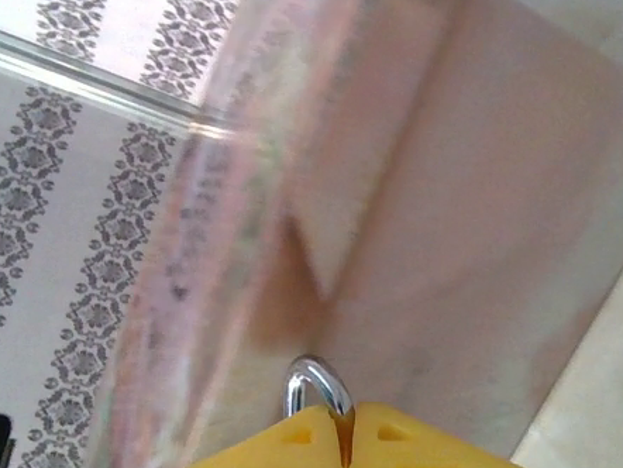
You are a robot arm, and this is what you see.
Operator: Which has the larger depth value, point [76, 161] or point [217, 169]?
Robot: Point [76, 161]
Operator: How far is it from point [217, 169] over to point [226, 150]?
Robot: 7 millimeters
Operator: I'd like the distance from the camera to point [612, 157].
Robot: 117 millimeters
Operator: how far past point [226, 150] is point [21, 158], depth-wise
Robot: 563 millimeters
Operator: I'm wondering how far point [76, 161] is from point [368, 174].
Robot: 741 millimeters
